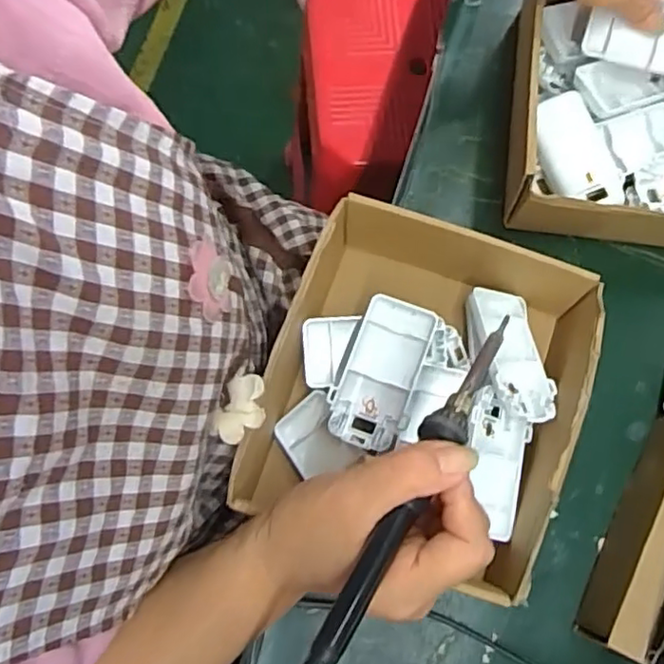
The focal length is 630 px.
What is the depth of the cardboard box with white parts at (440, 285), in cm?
41.5
